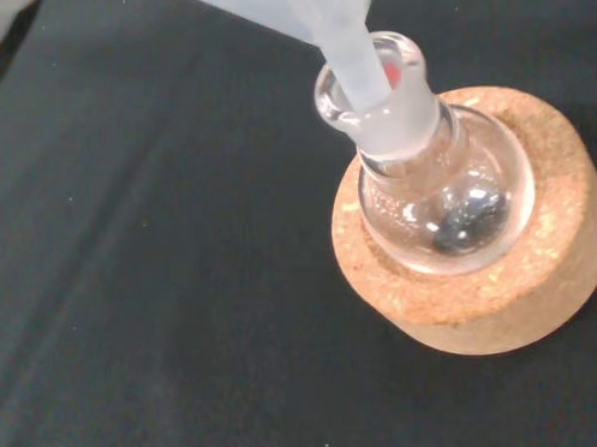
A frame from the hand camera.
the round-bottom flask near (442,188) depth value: 198 mm
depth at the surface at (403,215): 204 mm
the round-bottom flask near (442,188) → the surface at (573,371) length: 64 mm
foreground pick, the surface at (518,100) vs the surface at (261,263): the surface at (518,100)
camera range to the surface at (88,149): 374 mm
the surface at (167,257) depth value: 309 mm
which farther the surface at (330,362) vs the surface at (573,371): the surface at (330,362)
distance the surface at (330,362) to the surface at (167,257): 96 mm
